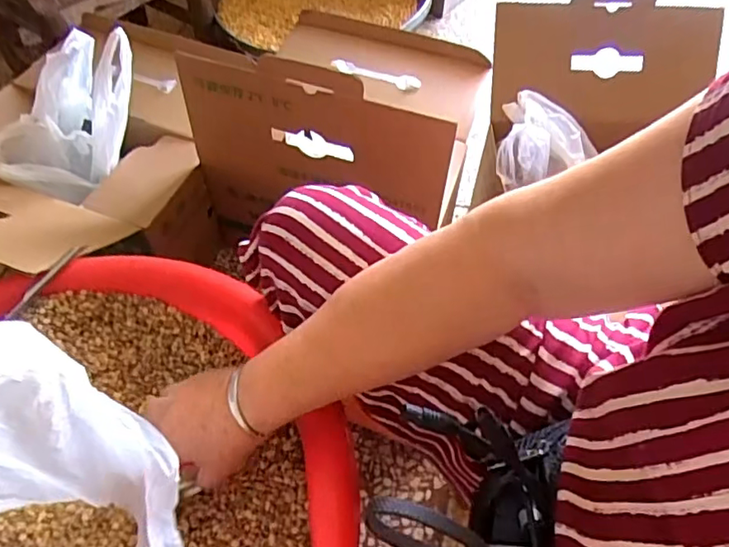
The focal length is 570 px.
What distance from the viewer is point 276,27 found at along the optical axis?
147.6 cm

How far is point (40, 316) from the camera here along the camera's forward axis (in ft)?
2.188

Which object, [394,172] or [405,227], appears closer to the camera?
[405,227]

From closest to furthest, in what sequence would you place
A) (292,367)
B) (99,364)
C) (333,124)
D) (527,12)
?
(292,367) → (99,364) → (333,124) → (527,12)

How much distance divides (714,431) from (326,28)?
3.339 ft

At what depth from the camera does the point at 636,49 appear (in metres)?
0.918

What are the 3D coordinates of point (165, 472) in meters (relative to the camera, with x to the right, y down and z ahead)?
(-0.129, 0.129, 0.385)

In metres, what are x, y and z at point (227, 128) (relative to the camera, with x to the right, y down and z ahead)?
(-0.196, -0.208, 0.816)

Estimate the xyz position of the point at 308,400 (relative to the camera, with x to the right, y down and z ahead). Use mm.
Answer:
(-40, 90, 416)

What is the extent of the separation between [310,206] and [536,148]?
1.499ft

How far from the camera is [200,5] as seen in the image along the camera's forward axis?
54.04 inches

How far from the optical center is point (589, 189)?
0.293 meters

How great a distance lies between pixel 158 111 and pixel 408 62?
46.4 cm

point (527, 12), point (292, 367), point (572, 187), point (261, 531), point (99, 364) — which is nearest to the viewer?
point (572, 187)

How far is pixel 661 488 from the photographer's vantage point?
280mm

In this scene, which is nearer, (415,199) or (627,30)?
(415,199)

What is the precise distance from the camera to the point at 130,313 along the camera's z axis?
671mm

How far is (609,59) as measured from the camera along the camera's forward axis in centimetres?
92.3

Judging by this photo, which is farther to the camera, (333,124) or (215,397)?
(333,124)

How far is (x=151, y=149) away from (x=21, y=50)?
2.212 ft

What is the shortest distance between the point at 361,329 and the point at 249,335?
0.258 m

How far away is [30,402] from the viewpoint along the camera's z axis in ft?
1.099

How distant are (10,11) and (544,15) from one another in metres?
1.001
